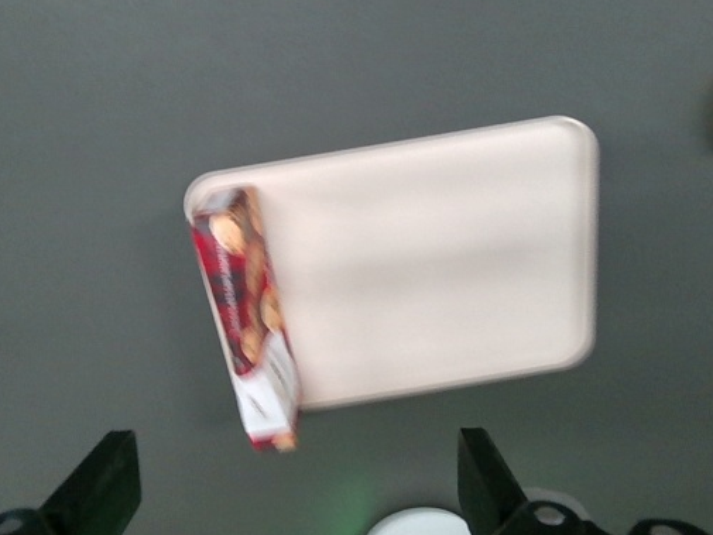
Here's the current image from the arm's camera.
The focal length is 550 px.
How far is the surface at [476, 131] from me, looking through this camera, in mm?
489
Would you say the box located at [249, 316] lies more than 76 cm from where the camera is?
No.
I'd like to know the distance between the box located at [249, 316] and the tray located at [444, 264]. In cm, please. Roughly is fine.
20
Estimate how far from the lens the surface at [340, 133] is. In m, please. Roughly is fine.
0.48
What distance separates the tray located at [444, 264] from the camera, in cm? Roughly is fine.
53
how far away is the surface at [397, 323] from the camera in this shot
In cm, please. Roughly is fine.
55
